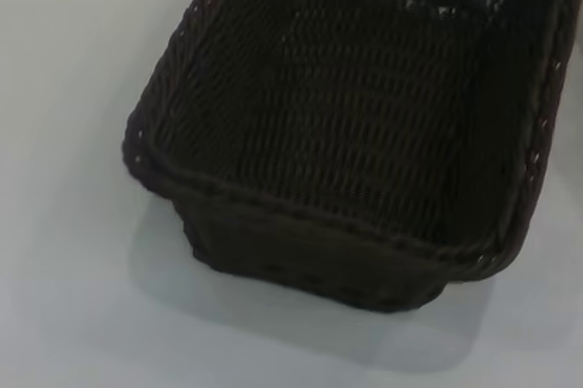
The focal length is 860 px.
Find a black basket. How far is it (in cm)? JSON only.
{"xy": [343, 119], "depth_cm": 55.0}
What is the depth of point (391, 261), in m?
0.402
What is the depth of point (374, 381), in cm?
45.9
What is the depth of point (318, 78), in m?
0.569
